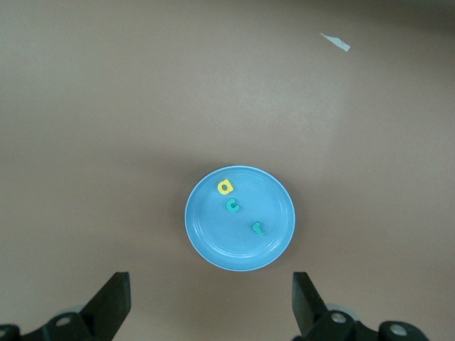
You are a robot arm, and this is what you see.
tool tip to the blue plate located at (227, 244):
0.367 m
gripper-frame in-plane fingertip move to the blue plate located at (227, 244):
0.006 m to the right; 0.104 m down
